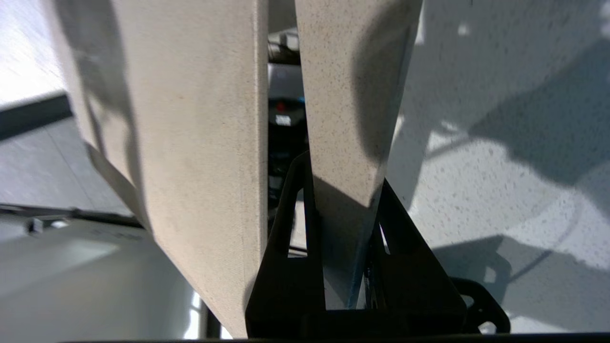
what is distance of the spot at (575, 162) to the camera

Somewhere near 26.6 centimetres.

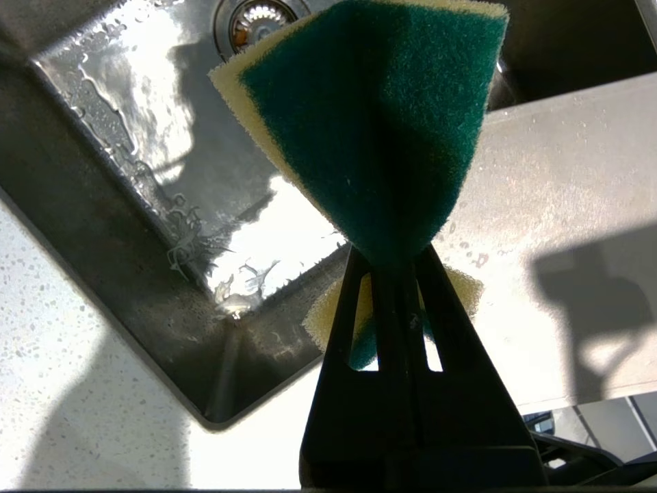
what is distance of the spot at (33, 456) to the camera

Somewhere near 34.6 centimetres.

